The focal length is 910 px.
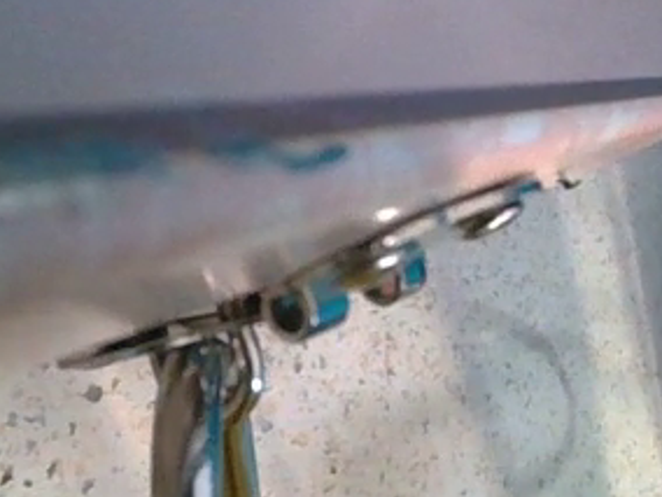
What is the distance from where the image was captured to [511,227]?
333 millimetres

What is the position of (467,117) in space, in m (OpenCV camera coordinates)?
(0.009, -0.009, 0.062)

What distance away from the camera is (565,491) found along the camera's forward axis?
0.337 meters

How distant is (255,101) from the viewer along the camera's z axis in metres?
0.048

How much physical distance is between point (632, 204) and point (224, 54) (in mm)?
446

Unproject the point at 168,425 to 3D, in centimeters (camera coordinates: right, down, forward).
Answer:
(-1.1, 1.2, 6.3)

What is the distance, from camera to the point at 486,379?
0.296 meters

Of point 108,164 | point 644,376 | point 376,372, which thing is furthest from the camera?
point 644,376

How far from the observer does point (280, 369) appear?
0.206 m

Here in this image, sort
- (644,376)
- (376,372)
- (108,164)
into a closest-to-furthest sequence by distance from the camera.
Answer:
(108,164) → (376,372) → (644,376)

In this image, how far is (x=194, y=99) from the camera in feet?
0.150

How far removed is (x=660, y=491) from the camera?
43.4cm

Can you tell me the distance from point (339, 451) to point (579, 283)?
0.193 metres

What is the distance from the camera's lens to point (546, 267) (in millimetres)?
355

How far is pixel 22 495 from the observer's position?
0.144m

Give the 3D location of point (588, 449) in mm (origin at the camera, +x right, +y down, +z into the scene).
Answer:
(101, 79, 365)

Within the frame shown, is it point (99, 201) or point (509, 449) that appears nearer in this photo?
point (99, 201)

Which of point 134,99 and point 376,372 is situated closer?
point 134,99

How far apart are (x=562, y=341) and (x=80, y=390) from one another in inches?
9.50

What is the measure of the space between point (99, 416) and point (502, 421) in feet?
0.568

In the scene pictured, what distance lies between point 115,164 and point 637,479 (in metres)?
0.407

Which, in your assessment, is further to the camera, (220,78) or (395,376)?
(395,376)
